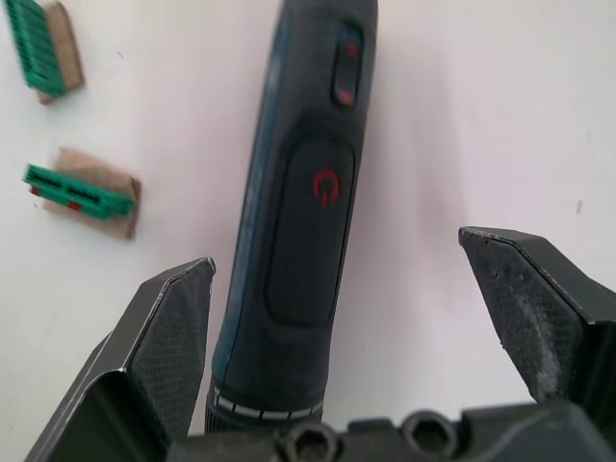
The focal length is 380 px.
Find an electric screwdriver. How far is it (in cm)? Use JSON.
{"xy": [270, 365], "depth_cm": 10.5}
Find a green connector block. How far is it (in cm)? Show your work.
Location: (54, 187)
Edges: (24, 177), (129, 213)
Size in the image = √((129 - 24)² + (213 - 177)²) = 111 px
True size ≈ 4.2 cm
Depth = focal length × true size / size in the image = 380 × 4.2 / 111 = 14.4 cm
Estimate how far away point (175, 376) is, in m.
0.08
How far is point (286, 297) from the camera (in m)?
0.10
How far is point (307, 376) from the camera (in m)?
0.11
